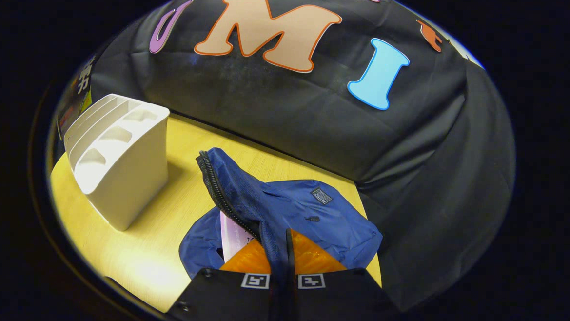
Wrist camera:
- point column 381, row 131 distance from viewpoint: 48.3 cm
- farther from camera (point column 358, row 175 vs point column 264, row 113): Point column 358, row 175
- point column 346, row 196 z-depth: 55.5 cm
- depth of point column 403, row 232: 53.3 cm
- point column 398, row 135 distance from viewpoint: 47.9 cm
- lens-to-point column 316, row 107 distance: 46.6 cm
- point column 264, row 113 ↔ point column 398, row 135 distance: 50.2 cm
